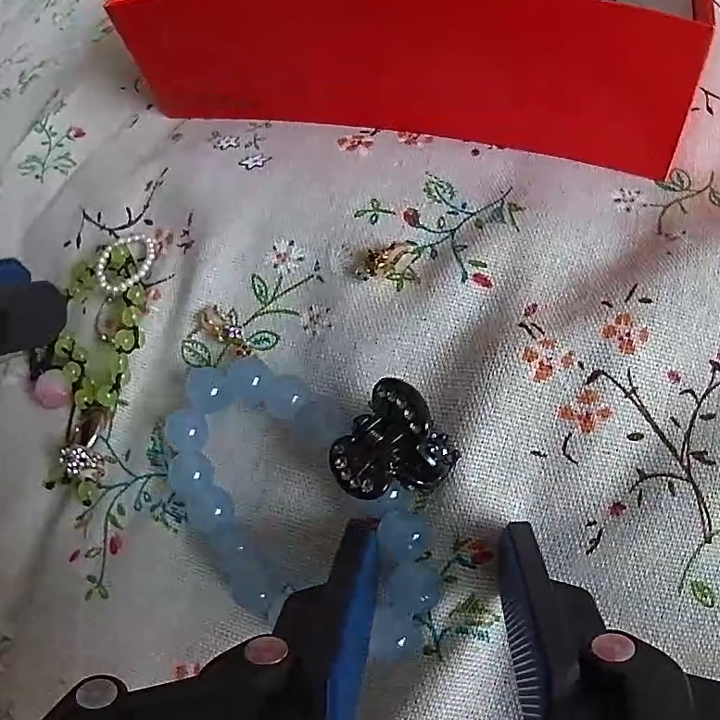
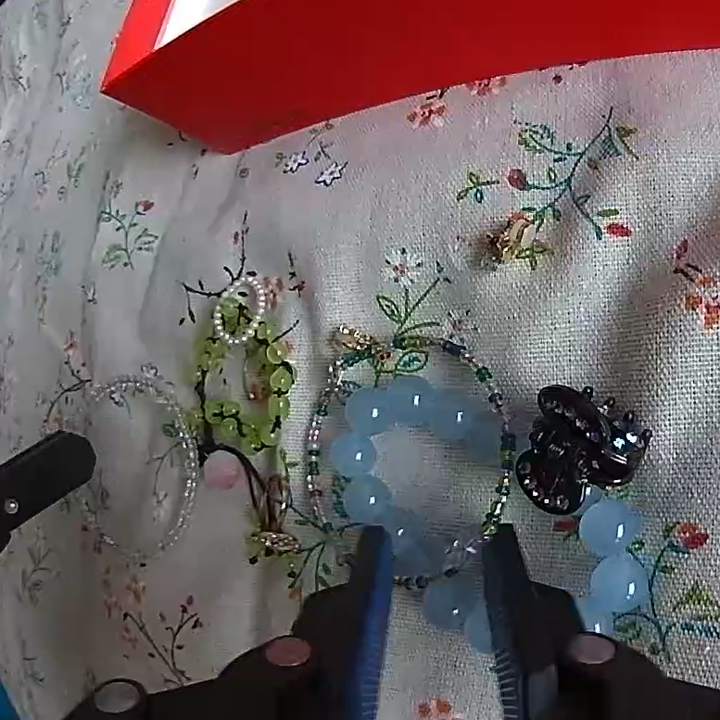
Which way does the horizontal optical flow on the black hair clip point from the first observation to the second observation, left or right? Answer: Right.
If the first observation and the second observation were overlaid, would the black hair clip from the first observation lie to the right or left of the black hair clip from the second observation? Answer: Left.
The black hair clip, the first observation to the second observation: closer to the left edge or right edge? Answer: Right edge.
